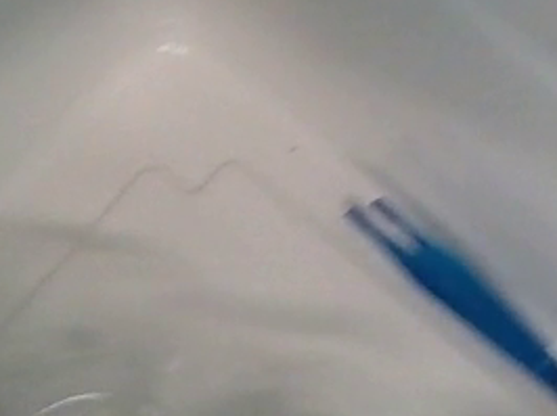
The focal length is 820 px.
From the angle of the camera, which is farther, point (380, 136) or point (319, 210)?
point (319, 210)

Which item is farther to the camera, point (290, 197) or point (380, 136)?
point (290, 197)

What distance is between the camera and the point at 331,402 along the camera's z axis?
28.0 centimetres

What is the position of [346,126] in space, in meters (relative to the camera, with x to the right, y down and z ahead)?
(0.023, -0.027, 0.276)

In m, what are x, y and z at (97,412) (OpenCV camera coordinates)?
(-0.060, 0.068, 0.271)

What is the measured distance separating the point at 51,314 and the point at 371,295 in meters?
0.110

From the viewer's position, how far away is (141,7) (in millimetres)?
268

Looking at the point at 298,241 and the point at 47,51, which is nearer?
the point at 47,51

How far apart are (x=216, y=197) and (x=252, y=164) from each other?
1.8cm

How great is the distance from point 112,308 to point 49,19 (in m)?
0.099

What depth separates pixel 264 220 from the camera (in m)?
0.289

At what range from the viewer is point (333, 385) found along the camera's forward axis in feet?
0.922

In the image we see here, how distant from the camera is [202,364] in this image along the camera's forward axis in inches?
10.92

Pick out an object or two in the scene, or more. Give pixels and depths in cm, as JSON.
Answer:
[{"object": "blue tweezers", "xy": [465, 302], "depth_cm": 29.0}]

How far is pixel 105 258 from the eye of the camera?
11.02 inches

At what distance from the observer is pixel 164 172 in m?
0.288

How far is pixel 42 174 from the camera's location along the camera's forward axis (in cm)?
28.1

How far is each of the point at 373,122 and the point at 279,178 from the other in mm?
47
